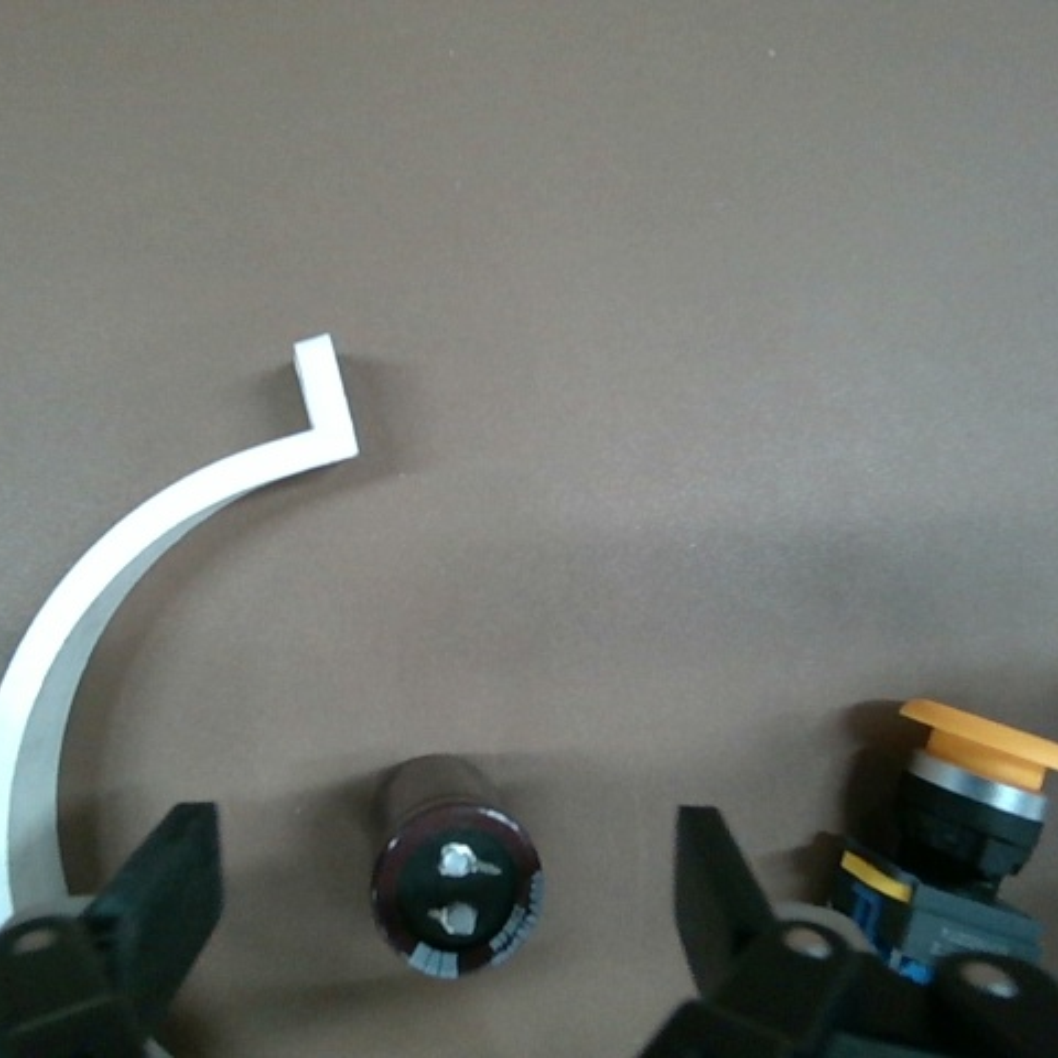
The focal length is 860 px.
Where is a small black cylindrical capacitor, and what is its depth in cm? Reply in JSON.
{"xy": [457, 880], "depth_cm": 14.6}
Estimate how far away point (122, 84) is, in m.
0.19
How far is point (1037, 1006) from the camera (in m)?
0.09
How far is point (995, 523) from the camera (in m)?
0.22
